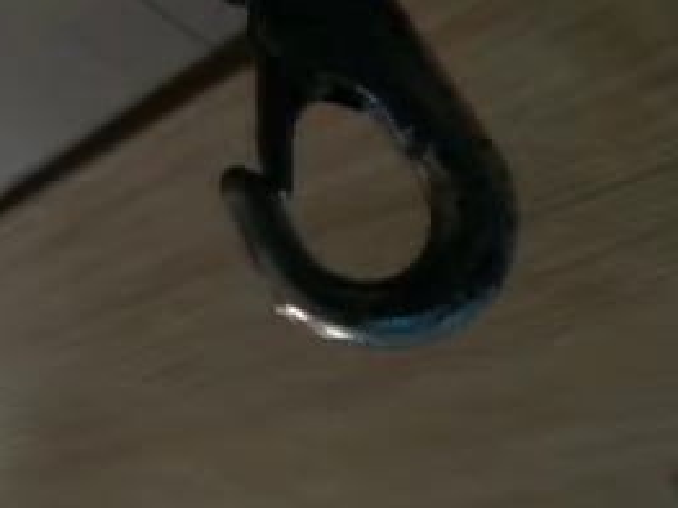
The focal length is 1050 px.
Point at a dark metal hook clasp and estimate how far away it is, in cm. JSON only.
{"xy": [333, 34], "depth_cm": 9.1}
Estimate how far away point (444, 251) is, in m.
0.084
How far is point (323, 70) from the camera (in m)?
0.090
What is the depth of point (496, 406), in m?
0.192
